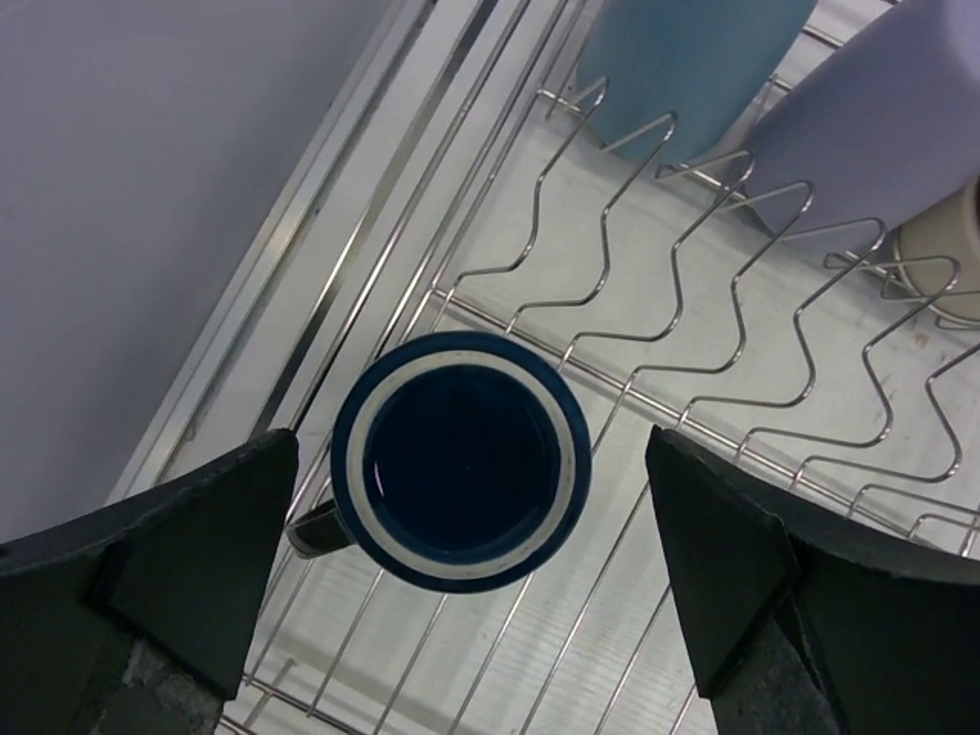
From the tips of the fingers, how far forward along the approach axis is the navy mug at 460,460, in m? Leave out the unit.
0.020
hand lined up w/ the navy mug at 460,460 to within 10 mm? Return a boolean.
false
